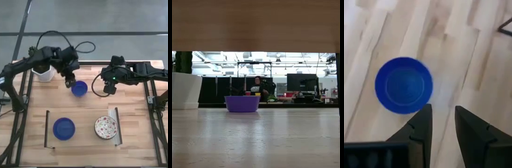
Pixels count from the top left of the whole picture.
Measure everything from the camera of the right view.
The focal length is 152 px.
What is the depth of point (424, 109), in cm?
9.4
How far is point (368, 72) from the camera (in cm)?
34.9
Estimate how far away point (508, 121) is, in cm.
39.7
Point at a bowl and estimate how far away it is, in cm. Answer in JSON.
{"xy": [404, 85], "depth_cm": 35.9}
